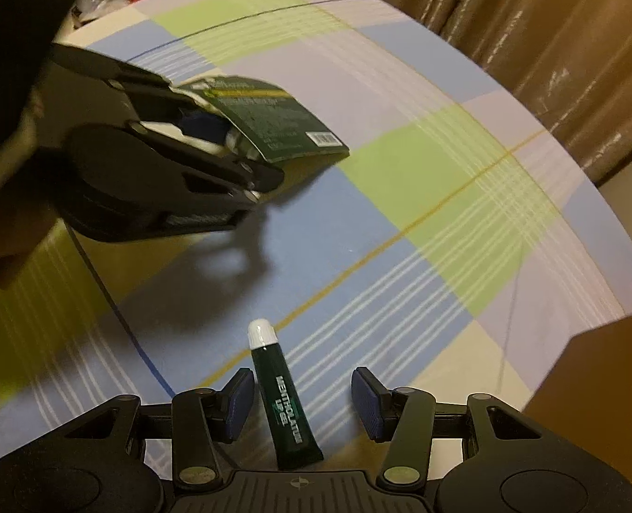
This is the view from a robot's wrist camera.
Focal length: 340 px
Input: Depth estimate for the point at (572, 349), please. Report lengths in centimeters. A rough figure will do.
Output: 21 centimeters
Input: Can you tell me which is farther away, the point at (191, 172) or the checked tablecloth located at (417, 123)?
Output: The checked tablecloth located at (417, 123)
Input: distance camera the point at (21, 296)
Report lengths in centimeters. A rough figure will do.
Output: 16 centimeters
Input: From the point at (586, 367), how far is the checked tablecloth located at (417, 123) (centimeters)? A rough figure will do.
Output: 23 centimeters
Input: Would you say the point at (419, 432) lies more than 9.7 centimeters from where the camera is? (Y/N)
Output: N
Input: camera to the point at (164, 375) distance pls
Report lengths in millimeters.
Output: 163 millimeters
